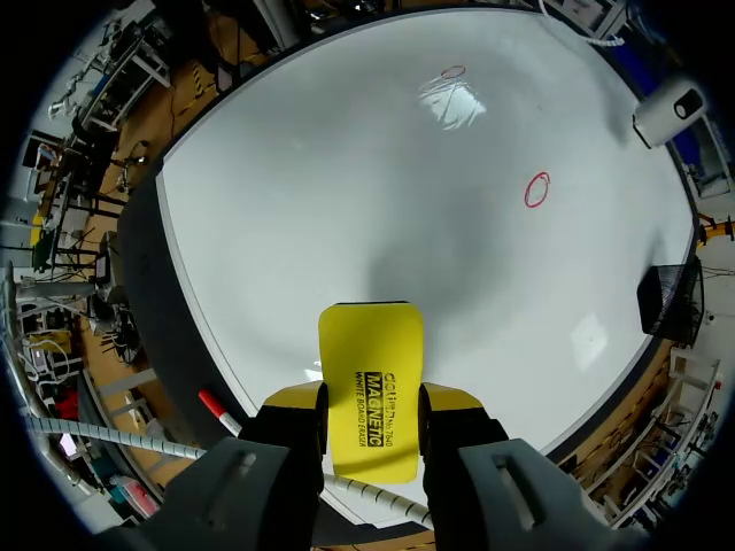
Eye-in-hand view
**Question:** distance from camera to the spot at pixel [292, 289] in centimetres? Just the number.
**Answer:** 19.7

**Question:** I'd like the distance from the camera to the spot at pixel [566, 343]. (Unit: centimetres) Just the number.
**Answer:** 17.5

**Question:** From the camera, how far is the spot at pixel [570, 305] in centimetres? Just the number.
**Answer:** 17.5

**Question:** Where along the depth axis is the spot at pixel [426, 209], counting from the camera in centimetres? Just the number.
**Answer:** 18.7

**Question:** From the camera, how far is the spot at pixel [431, 188] in centimetres? Just the number.
**Answer:** 18.7

**Question:** Calculate the distance from the spot at pixel [570, 305] to the spot at pixel [426, 209]. (Unit: centimetres) Just the number.
**Answer:** 16.8

**Question:** How far off is the spot at pixel [308, 385] from the spot at pixel [292, 289] in centimetres? Just the number.
**Answer:** 10.8

**Question:** Of the spot at pixel [308, 385] and the spot at pixel [240, 92], is the latter farther from the camera?
**Answer:** yes

